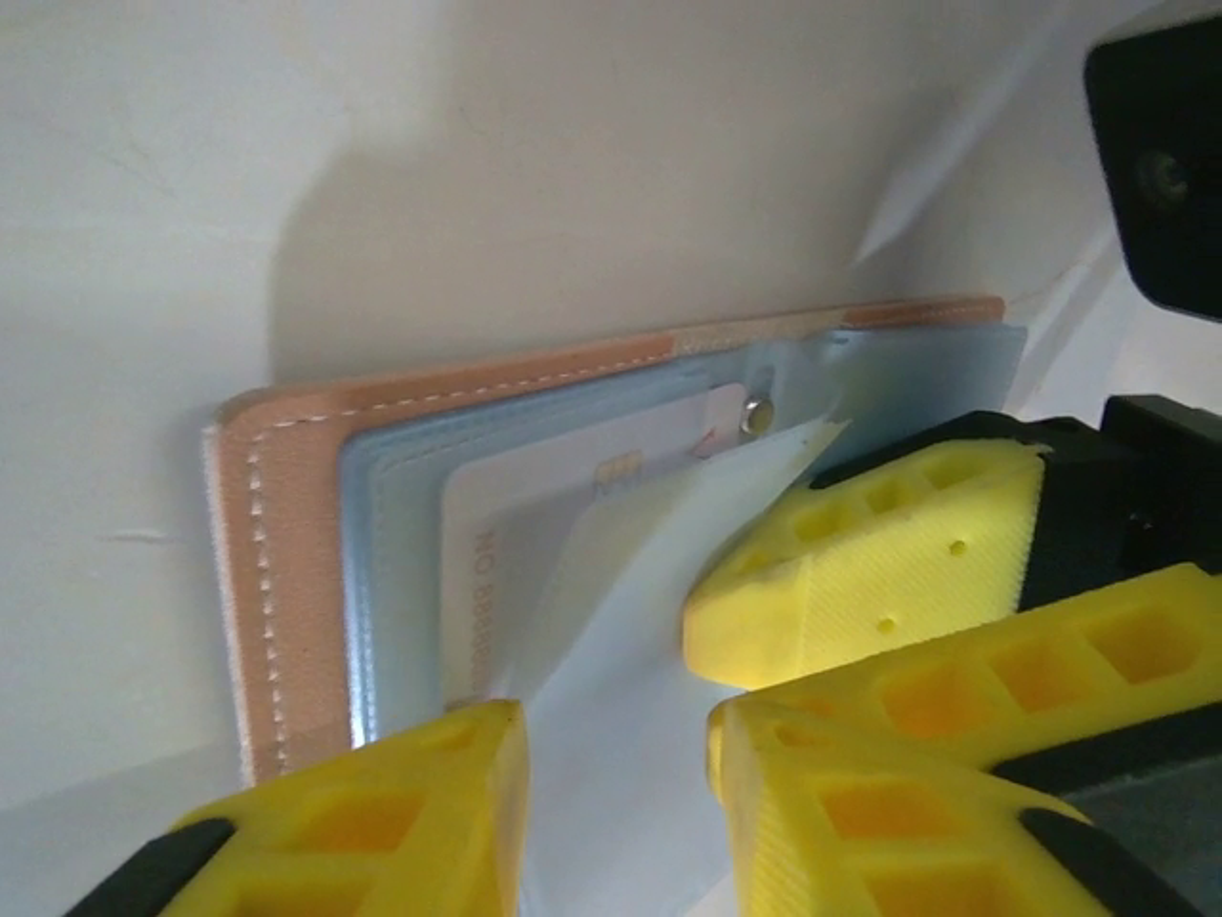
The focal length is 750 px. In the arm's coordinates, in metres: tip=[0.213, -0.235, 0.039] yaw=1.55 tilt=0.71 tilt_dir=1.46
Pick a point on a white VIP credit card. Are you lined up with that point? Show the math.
White VIP credit card: at (510, 505)
Spot straight below the gripper: (532, 650)
Offset right in the picture ≈ -0.002 m
Offset up in the picture ≈ 0.026 m
Picture right, in the arm's axes = (cos(yaw), sin(yaw)) = (cos(1.55), sin(1.55)) = (0.021, 1.000)
Picture up, in the arm's axes = (-sin(yaw), cos(yaw)) = (-1.000, 0.021)
Move = offset right × picture right + offset up × picture up = -0.002 × (0.021, 1.000) + 0.026 × (-1.000, 0.021) = (-0.026, -0.001) m
New position = tip + move = (0.213, -0.235) + (-0.026, -0.001) = (0.187, -0.236) m
Length of the move = √((-0.026)² + (-0.001)²) = 0.026 m
Lined up (within 0.02 m)? 0.026 ≥ 0.02, so no
